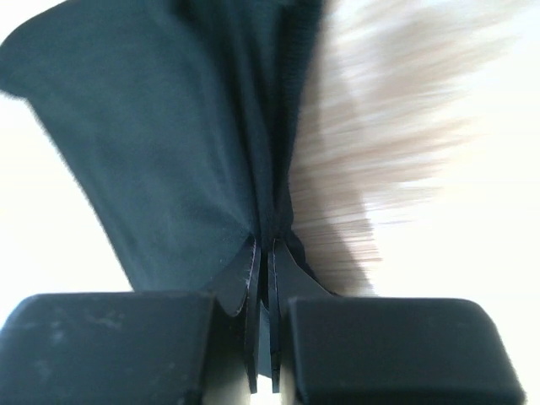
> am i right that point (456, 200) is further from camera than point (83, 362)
Yes.
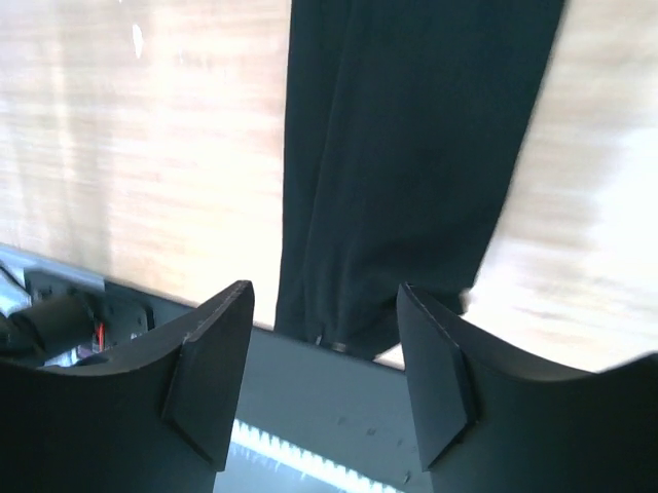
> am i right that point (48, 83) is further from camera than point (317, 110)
Yes.
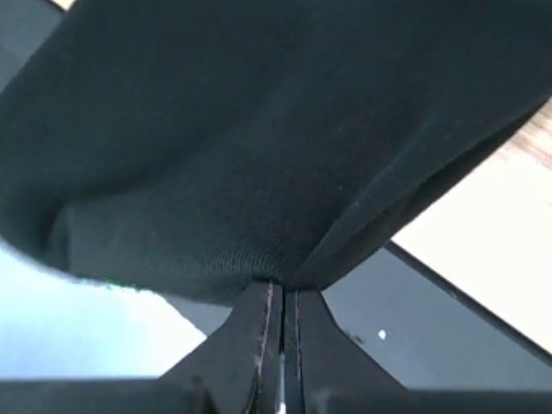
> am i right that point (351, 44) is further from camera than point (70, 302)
No.
